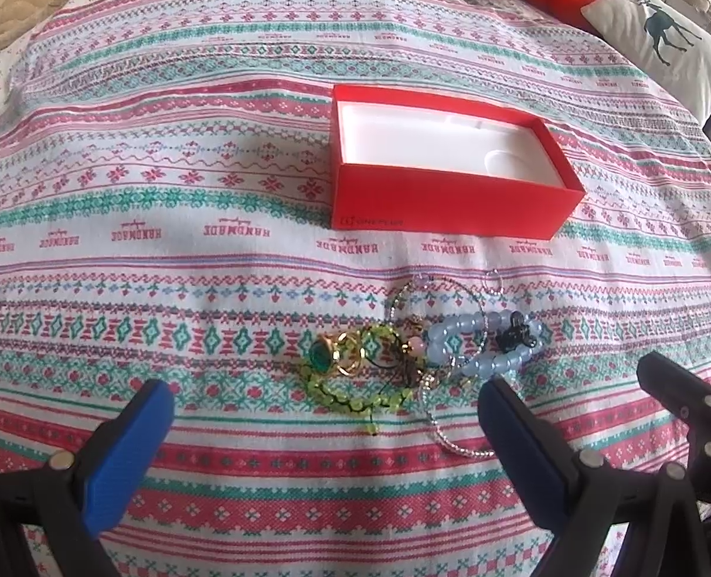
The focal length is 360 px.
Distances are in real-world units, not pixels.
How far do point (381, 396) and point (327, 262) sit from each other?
8.7cm

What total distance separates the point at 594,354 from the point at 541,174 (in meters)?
0.140

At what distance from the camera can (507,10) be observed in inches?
21.77

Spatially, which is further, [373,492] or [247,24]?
[247,24]

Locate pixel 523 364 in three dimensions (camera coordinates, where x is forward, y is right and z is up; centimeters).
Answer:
(20.9, 10.8, -4.8)

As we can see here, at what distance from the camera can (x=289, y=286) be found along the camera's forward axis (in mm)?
204

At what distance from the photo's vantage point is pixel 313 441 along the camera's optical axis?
0.534 feet

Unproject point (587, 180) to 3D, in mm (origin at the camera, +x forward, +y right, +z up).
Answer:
(308, 245, 110)

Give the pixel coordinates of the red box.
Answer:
(449, 193)

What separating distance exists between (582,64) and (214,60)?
53.4cm

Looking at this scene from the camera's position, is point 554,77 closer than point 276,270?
No

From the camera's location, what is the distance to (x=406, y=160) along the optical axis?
0.230 m

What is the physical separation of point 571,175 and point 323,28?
339 millimetres

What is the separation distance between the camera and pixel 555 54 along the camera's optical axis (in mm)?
416

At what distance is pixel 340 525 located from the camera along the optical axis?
0.483 ft

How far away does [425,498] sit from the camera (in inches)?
6.03

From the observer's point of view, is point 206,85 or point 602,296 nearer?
point 602,296

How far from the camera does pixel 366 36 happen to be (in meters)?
0.365
